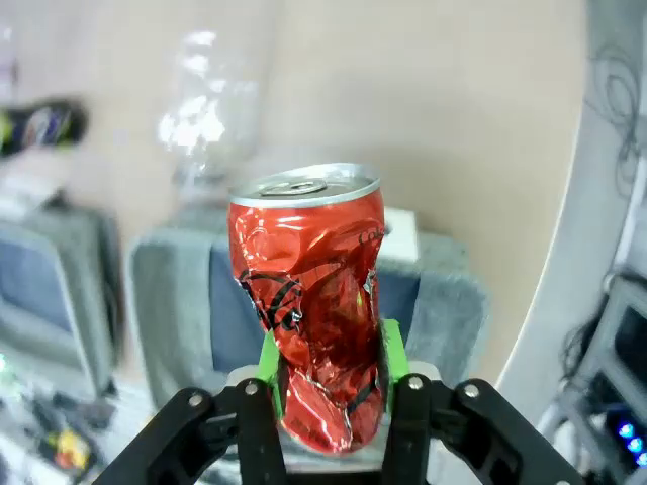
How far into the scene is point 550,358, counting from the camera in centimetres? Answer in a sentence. The camera sees point 550,358 at a depth of 120.4 centimeters.
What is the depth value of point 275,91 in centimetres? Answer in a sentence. Judging by eye, point 275,91 is 29.8 centimeters from the camera.
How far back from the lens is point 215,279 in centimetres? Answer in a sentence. Looking through the camera, point 215,279 is about 35.0 centimeters away.
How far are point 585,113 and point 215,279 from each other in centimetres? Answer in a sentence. The distance separating point 585,113 and point 215,279 is roughly 122.6 centimeters.
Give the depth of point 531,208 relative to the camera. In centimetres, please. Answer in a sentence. The scene depth at point 531,208 is 30.5 centimeters.
